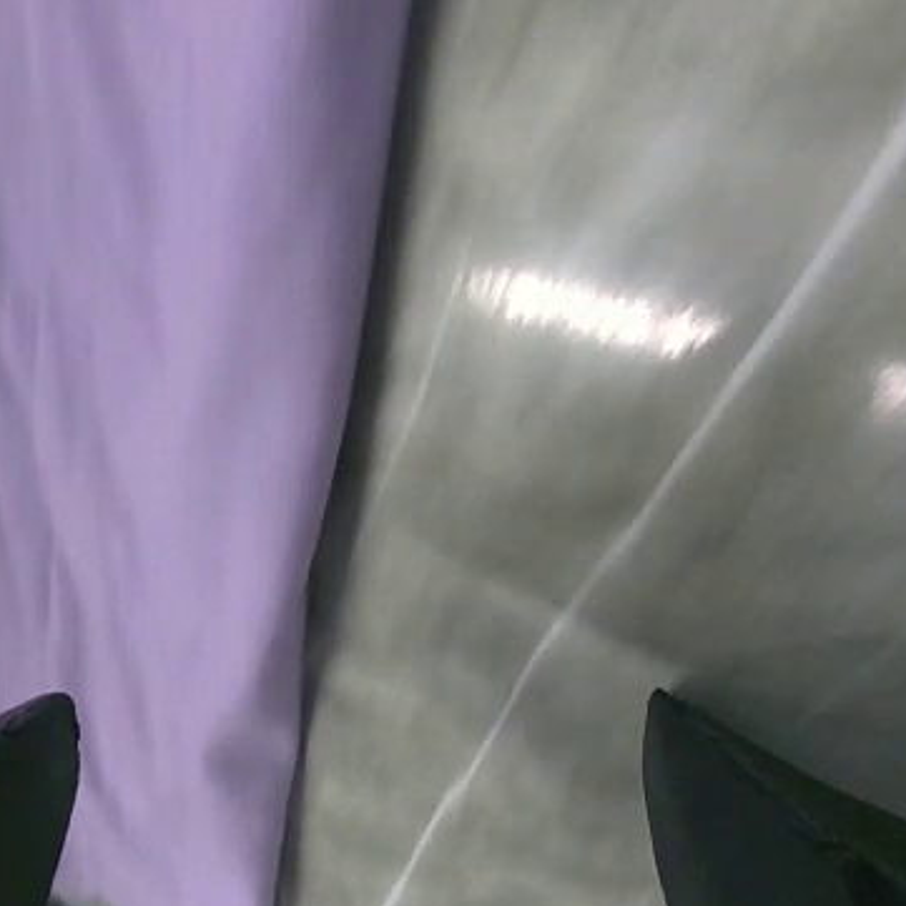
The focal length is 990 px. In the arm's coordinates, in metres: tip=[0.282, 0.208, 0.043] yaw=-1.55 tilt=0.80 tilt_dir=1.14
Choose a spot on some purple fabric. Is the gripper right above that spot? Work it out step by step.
Purple fabric: at (146, 179)
Going straight down, the gripper lands at: (487, 631)
Offset right in the image ≈ -0.068 m
Offset up in the image ≈ 0.066 m
Image right, in the arm's axes = (cos(yaw), sin(yaw)) = (cos(-1.55), sin(-1.55)) = (0.021, -1.000)
Image up, in the arm's axes = (-sin(yaw), cos(yaw)) = (1.000, 0.021)
Move = offset right * image right + offset up * image up = -0.068 * (0.021, -1.000) + 0.066 * (1.000, 0.021) = (0.065, 0.069) m
New position = tip + move = (0.282, 0.208) + (0.065, 0.069) = (0.347, 0.277) m
Length of the move = sqrt(0.065^2 + 0.069^2) = 0.095 m
Lined up (within 0.02 m)? 0.095 >= 0.02, so no
